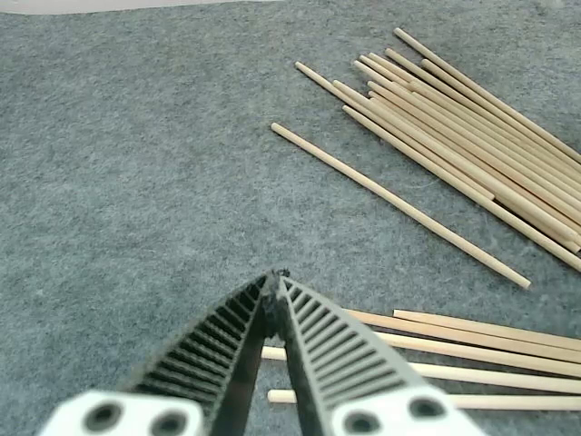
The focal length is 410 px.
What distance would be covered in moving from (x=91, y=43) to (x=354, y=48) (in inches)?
10.24

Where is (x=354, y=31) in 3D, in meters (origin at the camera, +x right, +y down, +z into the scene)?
(0.058, -0.170, 0.376)

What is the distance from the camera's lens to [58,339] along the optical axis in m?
0.23

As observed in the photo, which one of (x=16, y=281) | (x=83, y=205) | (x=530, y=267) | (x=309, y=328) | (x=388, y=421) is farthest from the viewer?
(x=83, y=205)

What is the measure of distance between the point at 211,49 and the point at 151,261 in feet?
0.74

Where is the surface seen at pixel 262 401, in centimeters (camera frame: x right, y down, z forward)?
(-1.3, 8.8, 19.7)

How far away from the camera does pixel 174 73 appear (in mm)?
364

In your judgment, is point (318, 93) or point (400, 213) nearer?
point (400, 213)

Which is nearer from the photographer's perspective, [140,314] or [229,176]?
[140,314]

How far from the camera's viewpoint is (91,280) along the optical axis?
0.809 ft

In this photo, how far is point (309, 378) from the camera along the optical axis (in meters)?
0.09

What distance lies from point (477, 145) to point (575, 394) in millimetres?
154

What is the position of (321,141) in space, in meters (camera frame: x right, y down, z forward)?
(0.023, -0.055, 0.296)

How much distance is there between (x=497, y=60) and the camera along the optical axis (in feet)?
1.09

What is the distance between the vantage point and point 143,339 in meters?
0.22

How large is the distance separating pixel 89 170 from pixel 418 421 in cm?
29.5

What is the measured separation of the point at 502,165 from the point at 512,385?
0.13 metres

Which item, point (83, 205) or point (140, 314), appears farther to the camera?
point (83, 205)

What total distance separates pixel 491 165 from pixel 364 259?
0.344 ft

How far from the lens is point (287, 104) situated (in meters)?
0.32

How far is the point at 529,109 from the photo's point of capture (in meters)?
0.29

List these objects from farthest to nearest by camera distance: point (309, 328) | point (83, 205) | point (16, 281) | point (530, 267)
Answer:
point (83, 205)
point (16, 281)
point (530, 267)
point (309, 328)

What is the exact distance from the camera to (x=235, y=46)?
379 mm
